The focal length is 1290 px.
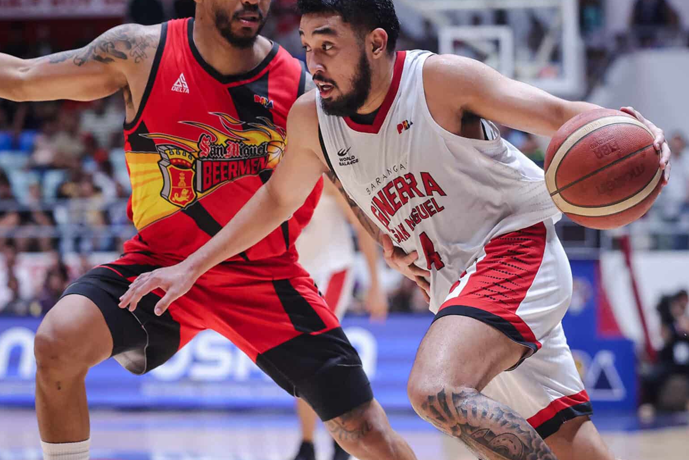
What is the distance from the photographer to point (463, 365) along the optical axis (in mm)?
3792

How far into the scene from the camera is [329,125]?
4.32m

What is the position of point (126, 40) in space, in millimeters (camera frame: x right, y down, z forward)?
(-810, -701, 4836)

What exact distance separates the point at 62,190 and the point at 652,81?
27.5 feet

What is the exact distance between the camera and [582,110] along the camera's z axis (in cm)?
398

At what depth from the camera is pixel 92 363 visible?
15.0ft

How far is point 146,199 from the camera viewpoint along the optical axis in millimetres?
4881

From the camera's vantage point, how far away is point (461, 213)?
13.8 feet

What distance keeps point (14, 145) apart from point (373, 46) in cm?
1596

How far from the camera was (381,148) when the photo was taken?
4.24 metres

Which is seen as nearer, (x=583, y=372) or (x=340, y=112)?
(x=340, y=112)

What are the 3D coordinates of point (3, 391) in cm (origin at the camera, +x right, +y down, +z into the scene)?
(-375, 177, 1431)

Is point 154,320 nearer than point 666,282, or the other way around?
point 154,320

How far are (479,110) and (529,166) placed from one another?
321mm

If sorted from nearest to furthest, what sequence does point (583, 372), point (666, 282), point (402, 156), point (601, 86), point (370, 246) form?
point (402, 156) → point (370, 246) → point (583, 372) → point (666, 282) → point (601, 86)

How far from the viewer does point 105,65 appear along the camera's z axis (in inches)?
188

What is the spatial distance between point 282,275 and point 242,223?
0.42 m

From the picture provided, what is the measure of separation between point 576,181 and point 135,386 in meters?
10.7

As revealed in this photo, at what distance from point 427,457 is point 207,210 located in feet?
16.6

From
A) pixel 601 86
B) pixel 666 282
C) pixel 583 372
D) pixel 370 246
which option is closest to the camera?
pixel 370 246

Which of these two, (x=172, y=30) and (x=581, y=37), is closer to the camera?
(x=172, y=30)

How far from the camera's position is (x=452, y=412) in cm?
369

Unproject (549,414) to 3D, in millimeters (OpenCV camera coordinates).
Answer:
(651, 585, 4052)
